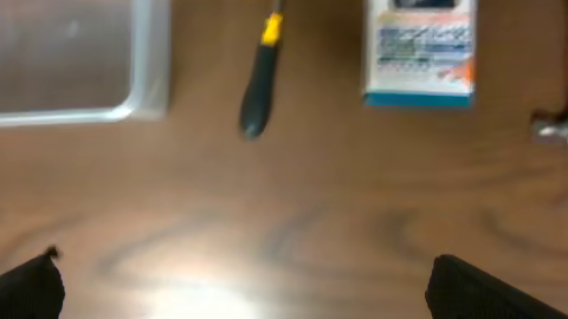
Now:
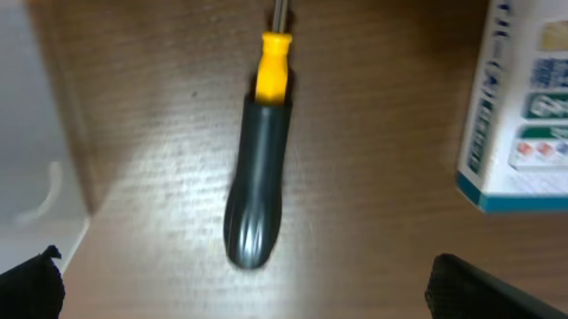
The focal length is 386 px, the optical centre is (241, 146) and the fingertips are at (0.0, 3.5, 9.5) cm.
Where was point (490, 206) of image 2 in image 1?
[373, 99]
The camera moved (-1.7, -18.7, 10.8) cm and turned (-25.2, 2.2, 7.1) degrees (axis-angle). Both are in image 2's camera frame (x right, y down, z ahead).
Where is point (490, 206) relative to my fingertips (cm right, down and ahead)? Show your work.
In image 1: (373, 99)
Lens distortion: small
Corrected for the turn = (373, 99) rotated by (25.2, -2.2, -7.1) degrees = (359, -113)
Disparity in y = -113 - 206 = -319 px
Pixels from centre = -113 - 146 = -259 px
Depth = (focal length * move down - pixels from centre * move ahead) / disparity = (386 * (-18.7) - (-259) * 10.8) / (-319) = (-7218.2 - (-2797.2)) / (-319) = -4421 / (-319) = 13.9 cm
Right of the camera = (x - centre x) * depth / focal length = (490 - 241) * 13.9 / 386 = 9.0 cm
Down from the camera = (y - centre y) * depth / focal length = (206 - 146) * 13.9 / 386 = 2.2 cm
Offset = (right, down, depth) - fingertips = (9.0, 2.2, 13.9) - (0.0, 3.5, 9.5) = (9.0, -1.3, 4.4) cm
Would the fingertips close on that exact spot? no
